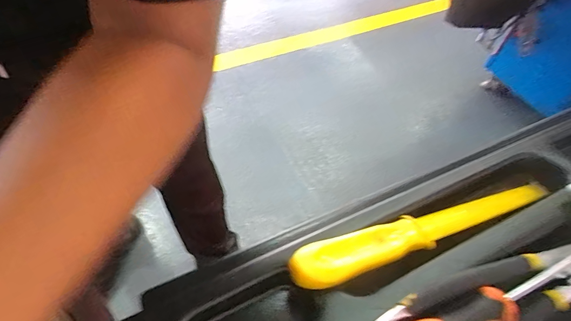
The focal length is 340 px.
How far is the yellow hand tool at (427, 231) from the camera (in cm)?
27.9
